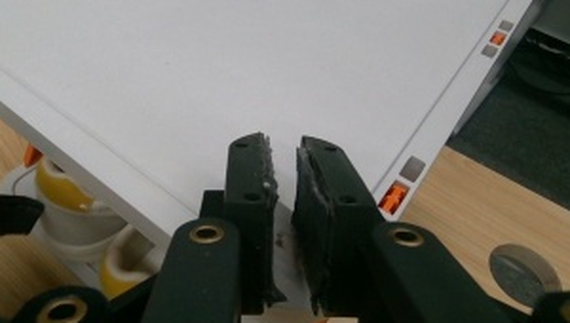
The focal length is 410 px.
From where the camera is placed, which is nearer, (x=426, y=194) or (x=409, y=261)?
(x=409, y=261)

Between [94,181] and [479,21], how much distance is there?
0.179m

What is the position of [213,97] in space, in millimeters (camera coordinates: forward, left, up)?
(131, 23, 20)

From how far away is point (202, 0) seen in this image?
0.179 metres

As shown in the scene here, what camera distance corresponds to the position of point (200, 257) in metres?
0.063

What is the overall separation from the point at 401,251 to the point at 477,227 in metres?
0.300

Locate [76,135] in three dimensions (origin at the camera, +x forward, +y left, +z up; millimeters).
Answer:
(111, 59, 7)

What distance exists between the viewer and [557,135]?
1.419 m

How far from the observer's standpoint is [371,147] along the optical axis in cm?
13.3

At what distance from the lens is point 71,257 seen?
0.827 ft

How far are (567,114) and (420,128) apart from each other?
164.6 centimetres

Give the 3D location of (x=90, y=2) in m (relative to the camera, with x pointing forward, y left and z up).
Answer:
(0.166, 0.082, 0.067)

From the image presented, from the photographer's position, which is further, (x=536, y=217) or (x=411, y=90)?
(x=536, y=217)

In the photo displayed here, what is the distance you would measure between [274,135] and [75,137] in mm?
56

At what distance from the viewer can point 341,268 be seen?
7.8cm

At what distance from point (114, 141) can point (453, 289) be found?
0.323ft

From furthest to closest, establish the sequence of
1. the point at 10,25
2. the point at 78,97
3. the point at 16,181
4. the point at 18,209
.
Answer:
the point at 16,181 > the point at 18,209 > the point at 10,25 > the point at 78,97

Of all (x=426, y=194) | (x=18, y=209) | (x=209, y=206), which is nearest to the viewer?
(x=209, y=206)

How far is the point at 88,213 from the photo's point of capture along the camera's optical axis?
226mm

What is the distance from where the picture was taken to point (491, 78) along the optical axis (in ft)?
4.846

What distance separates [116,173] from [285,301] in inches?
2.23

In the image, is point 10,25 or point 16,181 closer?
point 10,25

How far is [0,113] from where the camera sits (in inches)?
4.74
